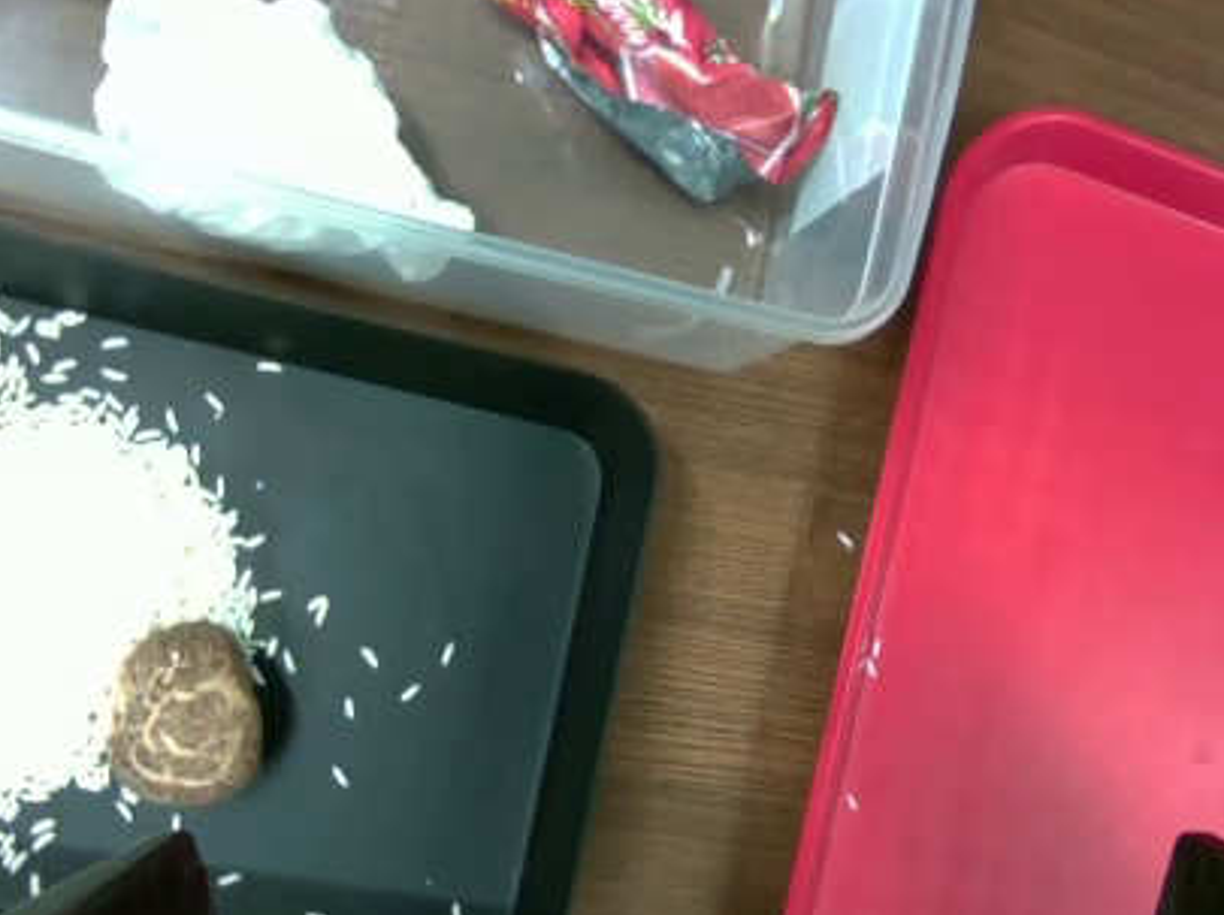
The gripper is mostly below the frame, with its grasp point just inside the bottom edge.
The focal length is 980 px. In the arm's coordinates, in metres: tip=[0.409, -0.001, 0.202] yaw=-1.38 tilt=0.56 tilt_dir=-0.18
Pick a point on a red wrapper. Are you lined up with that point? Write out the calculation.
Red wrapper: at (729, 128)
Where the gripper would land: (536, 691)
Offset right in the picture ≈ 0.050 m
Offset up in the picture ≈ 0.166 m
Picture right, in the arm's axes = (cos(yaw), sin(yaw)) = (cos(-1.38), sin(-1.38)) = (0.190, -0.982)
Picture up, in the arm's axes = (-sin(yaw), cos(yaw)) = (0.982, 0.190)
Move = offset right · picture right + offset up · picture up = 0.050 · (0.190, -0.982) + 0.166 · (0.982, 0.190) = (0.173, -0.018) m
Target = tip + move = (0.409, -0.001) + (0.173, -0.018) = (0.582, -0.019) m
Length of the move = √(0.173² + (-0.018)²) = 0.174 m
Lined up (within 0.02 m)? 0.174 ≥ 0.02, so no
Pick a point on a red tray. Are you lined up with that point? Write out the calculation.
Red tray: at (1219, 605)
Where the gripper would land: (536, 691)
Offset right in the picture ≈ 0.248 m
Offset up in the picture ≈ 0.029 m
Picture right, in the arm's axes = (cos(yaw), sin(yaw)) = (cos(-1.38), sin(-1.38)) = (0.190, -0.982)
Picture up, in the arm's axes = (-sin(yaw), cos(yaw)) = (0.982, 0.190)
Move = offset right · picture right + offset up · picture up = 0.248 · (0.190, -0.982) + 0.029 · (0.982, 0.190) = (0.076, -0.238) m
Target = tip + move = (0.409, -0.001) + (0.076, -0.238) = (0.485, -0.239) m
Length of the move = √(0.076² + (-0.238)²) = 0.250 m
Lined up (within 0.02 m)? 0.250 ≥ 0.02, so no
